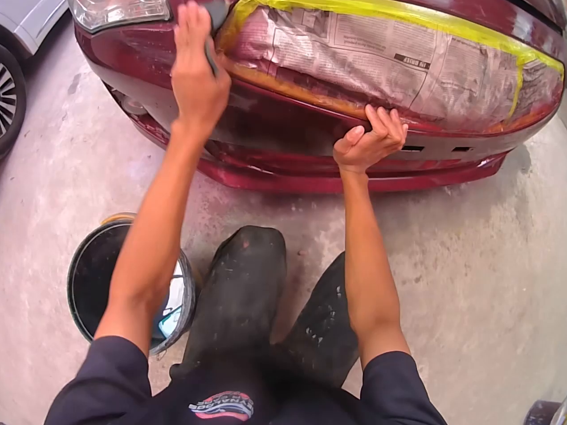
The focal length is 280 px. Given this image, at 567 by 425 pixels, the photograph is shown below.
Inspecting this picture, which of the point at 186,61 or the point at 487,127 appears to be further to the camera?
the point at 487,127

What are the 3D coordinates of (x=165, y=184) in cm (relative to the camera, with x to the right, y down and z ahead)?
(-15.1, -3.6, 33.0)

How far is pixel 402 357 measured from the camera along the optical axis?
0.28 m

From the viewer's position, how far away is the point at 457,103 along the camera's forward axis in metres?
0.35

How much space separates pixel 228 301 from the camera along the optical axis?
48.1 centimetres

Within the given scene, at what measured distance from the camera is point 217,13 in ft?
0.90

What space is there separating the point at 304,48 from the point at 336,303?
462 mm

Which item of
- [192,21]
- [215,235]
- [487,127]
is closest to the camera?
[192,21]

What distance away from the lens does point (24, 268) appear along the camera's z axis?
30.39 inches

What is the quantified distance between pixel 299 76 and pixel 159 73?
22.9cm

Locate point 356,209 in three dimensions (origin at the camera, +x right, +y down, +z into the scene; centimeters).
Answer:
(12.5, -0.5, 45.8)

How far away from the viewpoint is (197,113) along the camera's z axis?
0.33m

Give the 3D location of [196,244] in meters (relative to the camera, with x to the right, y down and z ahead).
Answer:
(-0.285, 0.108, 0.870)

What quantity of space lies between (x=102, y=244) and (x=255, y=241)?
0.39 metres

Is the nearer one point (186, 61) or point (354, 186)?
point (186, 61)

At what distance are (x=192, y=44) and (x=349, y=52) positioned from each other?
20.5 cm

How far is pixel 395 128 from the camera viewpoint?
0.41 meters

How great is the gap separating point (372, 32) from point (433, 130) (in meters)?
0.23

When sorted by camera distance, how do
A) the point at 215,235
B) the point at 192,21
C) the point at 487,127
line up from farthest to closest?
the point at 215,235 → the point at 487,127 → the point at 192,21

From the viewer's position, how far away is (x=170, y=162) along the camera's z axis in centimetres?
33.7

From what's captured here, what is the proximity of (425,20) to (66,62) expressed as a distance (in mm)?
1858

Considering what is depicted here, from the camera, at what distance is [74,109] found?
41.89 inches
